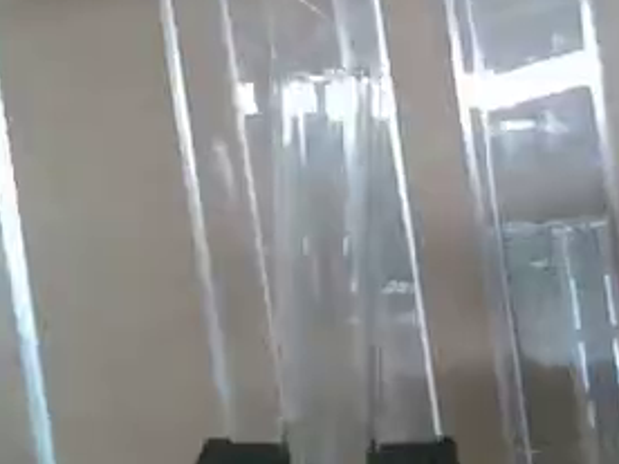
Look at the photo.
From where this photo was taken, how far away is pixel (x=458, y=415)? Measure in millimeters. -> Around 298 millimeters.
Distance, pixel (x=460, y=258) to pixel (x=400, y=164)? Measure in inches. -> About 1.5 inches apart.
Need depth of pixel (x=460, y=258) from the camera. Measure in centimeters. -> 29.3 centimeters.
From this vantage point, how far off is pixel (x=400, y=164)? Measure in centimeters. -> 29.6 centimeters or so.
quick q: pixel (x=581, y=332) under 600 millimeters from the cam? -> yes
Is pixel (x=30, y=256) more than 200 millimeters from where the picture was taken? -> yes
